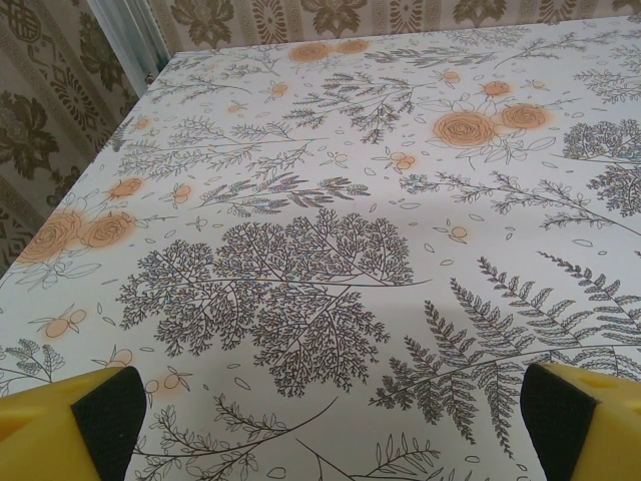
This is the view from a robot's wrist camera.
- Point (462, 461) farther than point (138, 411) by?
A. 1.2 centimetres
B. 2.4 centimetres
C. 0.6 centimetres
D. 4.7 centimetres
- D
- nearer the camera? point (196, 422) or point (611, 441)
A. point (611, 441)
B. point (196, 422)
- A
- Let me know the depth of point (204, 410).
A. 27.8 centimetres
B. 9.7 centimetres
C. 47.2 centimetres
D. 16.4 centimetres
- D
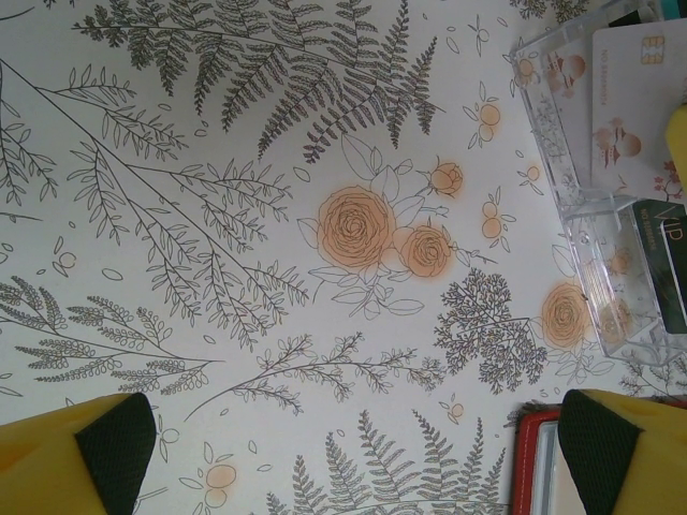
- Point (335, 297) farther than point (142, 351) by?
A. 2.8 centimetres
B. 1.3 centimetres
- A
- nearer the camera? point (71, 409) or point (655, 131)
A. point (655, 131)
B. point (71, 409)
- B
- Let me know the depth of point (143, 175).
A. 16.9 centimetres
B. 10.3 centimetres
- A
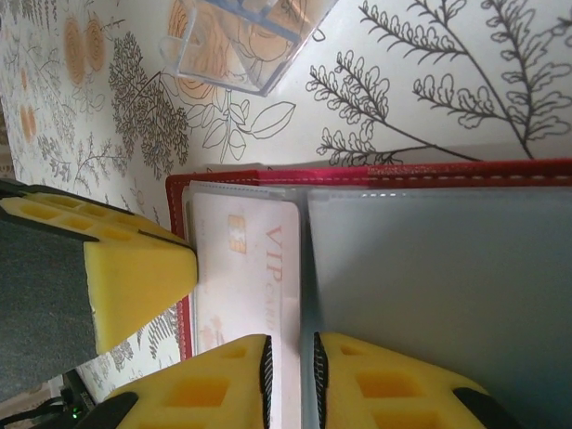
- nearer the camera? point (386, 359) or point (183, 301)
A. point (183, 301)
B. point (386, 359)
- B
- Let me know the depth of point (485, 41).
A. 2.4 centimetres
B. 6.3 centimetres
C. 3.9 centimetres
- B
